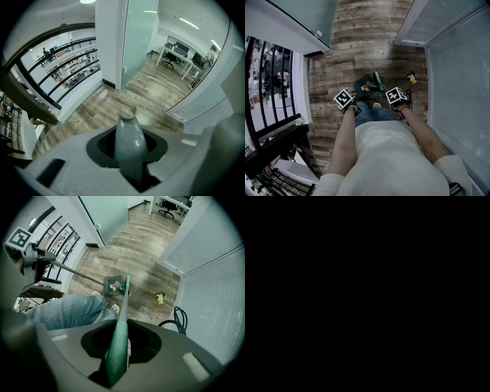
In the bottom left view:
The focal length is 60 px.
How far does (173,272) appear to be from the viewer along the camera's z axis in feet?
2.32

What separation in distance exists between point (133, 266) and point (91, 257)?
2.517 ft

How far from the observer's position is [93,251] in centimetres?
87.7

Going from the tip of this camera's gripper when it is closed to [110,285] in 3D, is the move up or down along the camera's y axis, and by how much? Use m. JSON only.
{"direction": "up", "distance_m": 0.144}

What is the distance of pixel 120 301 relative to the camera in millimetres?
763

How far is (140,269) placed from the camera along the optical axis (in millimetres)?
764

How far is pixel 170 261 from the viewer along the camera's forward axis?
59.0 cm

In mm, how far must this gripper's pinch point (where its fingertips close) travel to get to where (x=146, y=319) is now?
755

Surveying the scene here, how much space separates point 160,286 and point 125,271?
527 mm

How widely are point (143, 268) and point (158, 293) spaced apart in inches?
16.12

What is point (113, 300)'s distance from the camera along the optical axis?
774 mm

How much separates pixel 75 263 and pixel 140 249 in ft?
3.88

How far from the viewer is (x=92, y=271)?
843 mm

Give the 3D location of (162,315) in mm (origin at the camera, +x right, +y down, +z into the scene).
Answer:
(548, 324, 686)

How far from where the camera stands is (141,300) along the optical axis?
733 mm

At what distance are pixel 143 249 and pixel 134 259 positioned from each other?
0.889 ft

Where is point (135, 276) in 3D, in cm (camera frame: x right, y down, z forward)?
(17.6, -21.4, 76.4)

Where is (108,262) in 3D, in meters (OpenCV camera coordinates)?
(-0.218, -0.460, 0.823)

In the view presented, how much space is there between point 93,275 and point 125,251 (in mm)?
627

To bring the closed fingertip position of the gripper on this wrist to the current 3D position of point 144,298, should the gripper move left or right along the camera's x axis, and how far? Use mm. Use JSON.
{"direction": "right", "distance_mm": 287}

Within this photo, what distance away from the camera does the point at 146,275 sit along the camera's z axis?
74.9 centimetres

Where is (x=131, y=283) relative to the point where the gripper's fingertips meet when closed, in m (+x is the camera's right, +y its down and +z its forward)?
(0.119, -0.177, 0.658)

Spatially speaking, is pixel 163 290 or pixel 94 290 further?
pixel 94 290

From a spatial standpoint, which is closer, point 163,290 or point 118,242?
point 163,290

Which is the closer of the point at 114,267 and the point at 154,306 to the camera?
the point at 154,306
